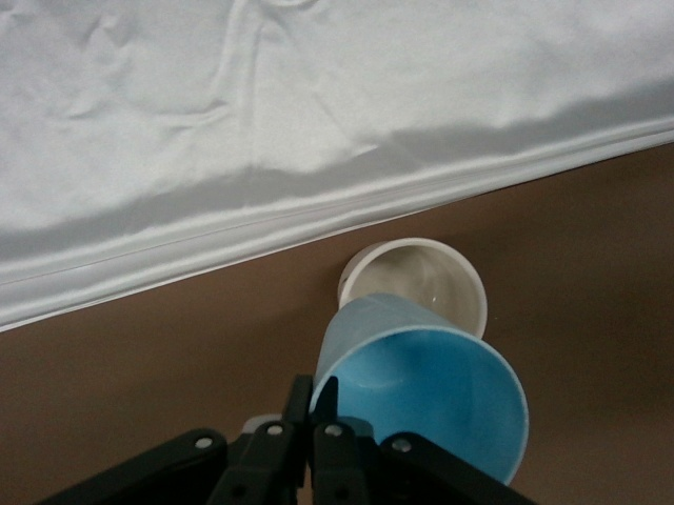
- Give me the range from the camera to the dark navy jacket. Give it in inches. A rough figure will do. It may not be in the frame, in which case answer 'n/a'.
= n/a
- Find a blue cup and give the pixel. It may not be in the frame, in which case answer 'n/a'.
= (x=421, y=394)
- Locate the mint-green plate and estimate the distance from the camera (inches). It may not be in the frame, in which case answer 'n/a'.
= n/a
